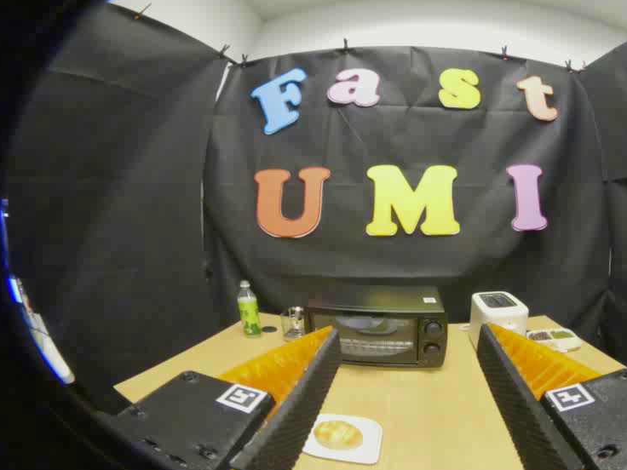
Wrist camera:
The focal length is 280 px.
**Distance, the green bottle near (249,310) to the white toaster near (498,311) (inches)? Just the number.**
27.4

**How far back from the lens is the small white tray near (556,336) (inches)? Just the number.**
20.4

**If you measured from the camera, how much farther would the point at (586,221) be than the white toaster near (498,311) (inches)? Just the number.**
7.2

**How far does the camera sit from the black toaster oven near (378,326) (inches)? Just the number.**
22.7

**How far would I have to move to get from the point at (363,177) to the black toaster oven near (378,326) in a straight line (inches)? Just the number.**
26.8

**distance from camera to the point at (314,378) (inches)? Just the number.**
4.2

**I'd like the distance from the camera to the green bottle near (249,310). In inches, please. Just the number.**
32.2

